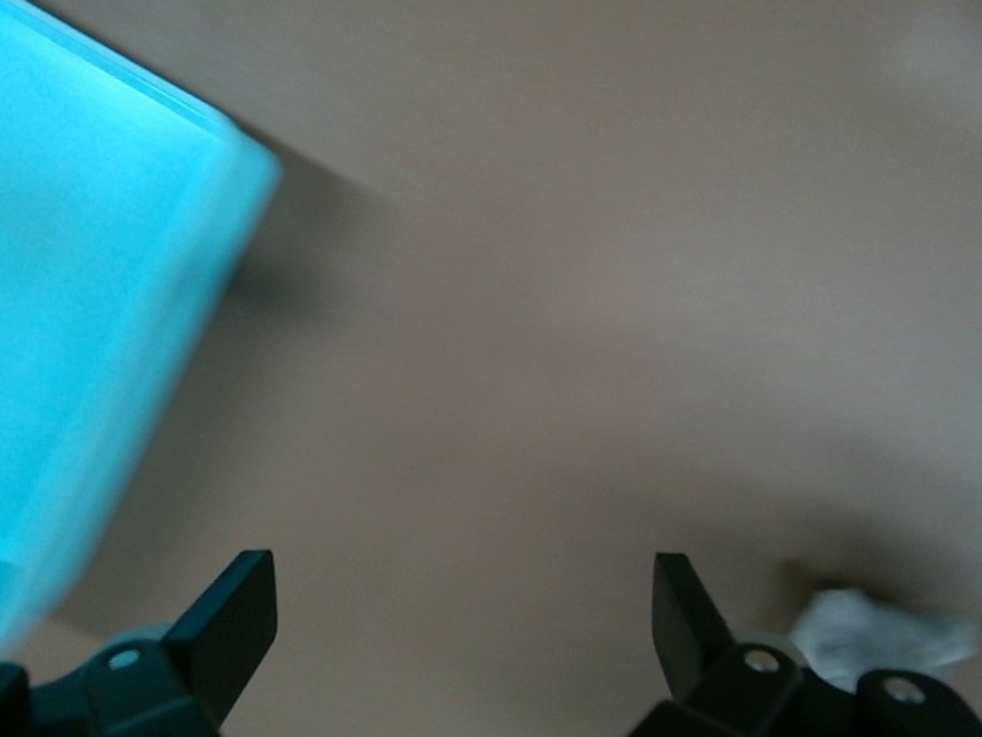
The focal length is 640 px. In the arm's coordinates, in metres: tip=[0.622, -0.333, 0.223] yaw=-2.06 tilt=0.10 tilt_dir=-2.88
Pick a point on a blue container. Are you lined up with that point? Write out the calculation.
Blue container: pixel (119, 192)
Going straight down, the gripper lands at: (460, 389)
Offset right in the picture ≈ -0.185 m
Offset up in the picture ≈ 0.120 m
Picture right, in the arm's axes = (cos(yaw), sin(yaw)) = (cos(-2.06), sin(-2.06)) = (-0.470, -0.883)
Picture up, in the arm's axes = (-sin(yaw), cos(yaw)) = (0.883, -0.470)
Move = offset right * picture right + offset up * picture up = -0.185 * (-0.470, -0.883) + 0.120 * (0.883, -0.470) = (0.193, 0.107) m
Goal = tip + move = (0.622, -0.333) + (0.193, 0.107) = (0.815, -0.226) m
Distance to move = sqrt(0.193^2 + 0.107^2) = 0.221 m
Lined up (within 0.02 m)? 0.221 >= 0.02, so no
